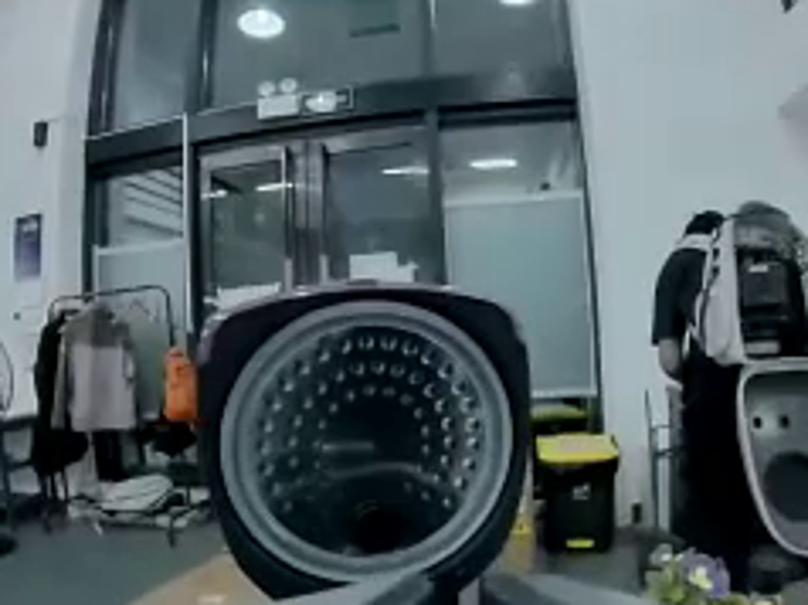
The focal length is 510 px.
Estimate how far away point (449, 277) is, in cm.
308.4
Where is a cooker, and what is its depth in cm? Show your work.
Pixel: (364, 429)
Opposite edges: (198, 445), (527, 431)
Size in pixels = sqrt((527 - 198)**2 + (445 - 431)**2) = 329 px
Physical size ~ 25.7 cm
Distance from the camera = focal length * physical size / size in pixels = 510 * 25.7 / 329 = 39.8 cm
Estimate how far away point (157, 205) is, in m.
3.268
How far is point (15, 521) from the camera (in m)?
2.725
